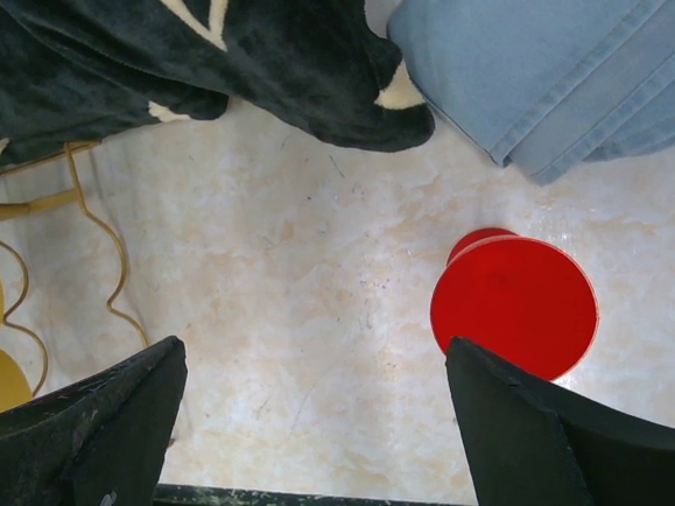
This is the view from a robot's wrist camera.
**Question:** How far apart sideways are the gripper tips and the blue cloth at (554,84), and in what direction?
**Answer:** 7 inches to the right.

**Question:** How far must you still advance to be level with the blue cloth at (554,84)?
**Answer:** Around 9 inches.

